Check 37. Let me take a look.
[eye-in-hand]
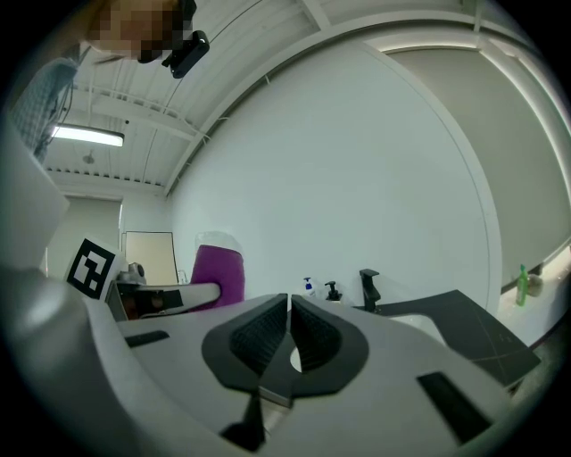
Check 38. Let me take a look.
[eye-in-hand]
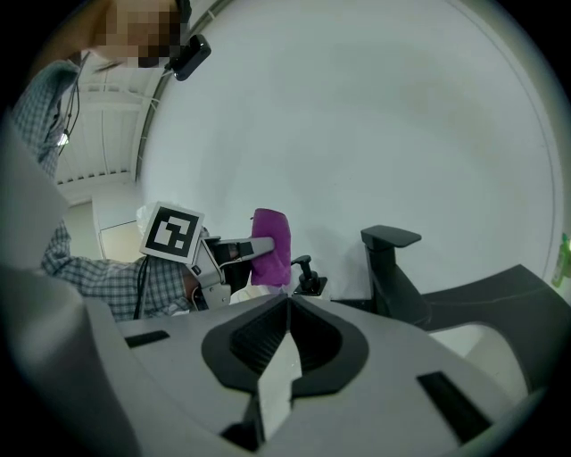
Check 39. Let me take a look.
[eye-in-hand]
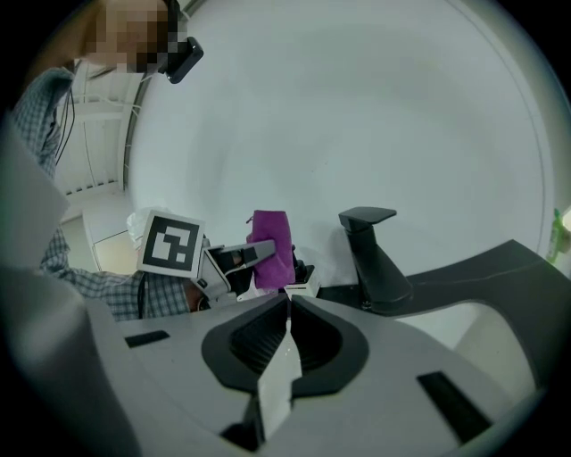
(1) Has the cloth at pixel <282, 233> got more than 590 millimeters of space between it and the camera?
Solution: No.
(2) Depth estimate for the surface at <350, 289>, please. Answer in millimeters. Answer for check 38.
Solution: Approx. 293 millimeters.
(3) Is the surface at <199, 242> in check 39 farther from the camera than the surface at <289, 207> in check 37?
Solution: No.
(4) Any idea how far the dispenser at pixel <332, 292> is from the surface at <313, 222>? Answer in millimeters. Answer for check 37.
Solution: Approx. 356 millimeters.
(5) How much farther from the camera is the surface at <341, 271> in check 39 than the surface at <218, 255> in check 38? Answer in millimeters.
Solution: 132 millimeters.
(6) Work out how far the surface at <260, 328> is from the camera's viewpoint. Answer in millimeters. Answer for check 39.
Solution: Approx. 69 millimeters.
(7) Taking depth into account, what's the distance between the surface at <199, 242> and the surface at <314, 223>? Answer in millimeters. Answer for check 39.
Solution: Approx. 228 millimeters.
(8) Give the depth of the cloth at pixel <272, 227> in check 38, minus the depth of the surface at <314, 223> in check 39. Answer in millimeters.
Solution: -50 millimeters.
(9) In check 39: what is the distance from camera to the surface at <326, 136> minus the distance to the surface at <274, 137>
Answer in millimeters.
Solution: Approx. -44 millimeters.
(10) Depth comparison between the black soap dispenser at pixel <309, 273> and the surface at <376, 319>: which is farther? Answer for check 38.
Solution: The black soap dispenser at pixel <309, 273>.
